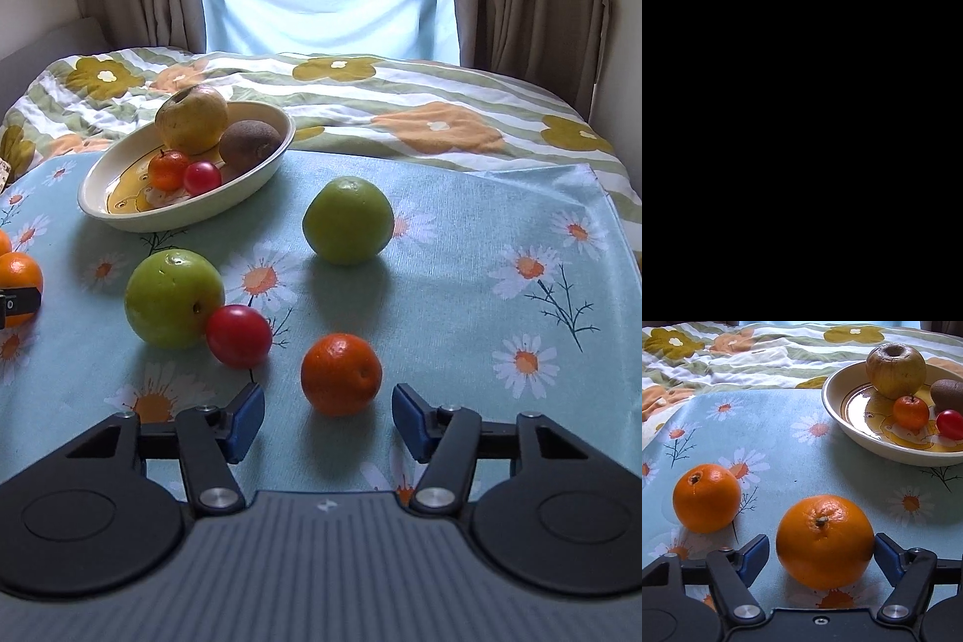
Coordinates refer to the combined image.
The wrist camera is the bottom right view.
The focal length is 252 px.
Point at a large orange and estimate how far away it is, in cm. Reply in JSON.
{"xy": [825, 540], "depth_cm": 12.5}
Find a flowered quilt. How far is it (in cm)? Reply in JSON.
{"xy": [757, 349], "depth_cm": 94.2}
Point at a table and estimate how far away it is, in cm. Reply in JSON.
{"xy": [791, 436], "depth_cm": 26.2}
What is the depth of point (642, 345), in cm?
81.7
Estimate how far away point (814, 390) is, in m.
0.322
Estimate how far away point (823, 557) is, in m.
0.123
